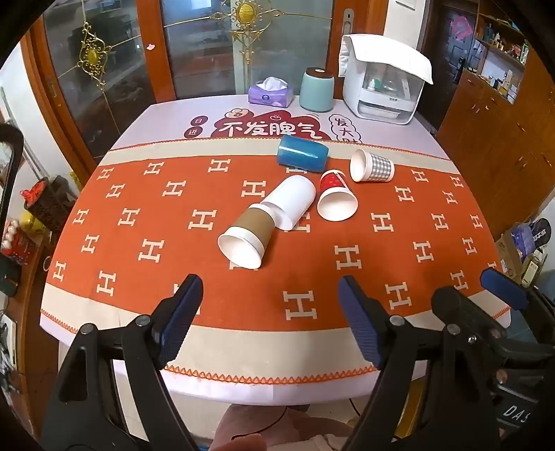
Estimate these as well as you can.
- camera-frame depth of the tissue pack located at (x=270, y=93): 62 cm
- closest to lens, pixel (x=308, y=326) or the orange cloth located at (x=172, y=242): Pixel (x=308, y=326)
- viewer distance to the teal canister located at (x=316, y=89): 58 cm
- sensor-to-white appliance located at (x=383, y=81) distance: 53 cm
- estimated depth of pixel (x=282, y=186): 37 cm
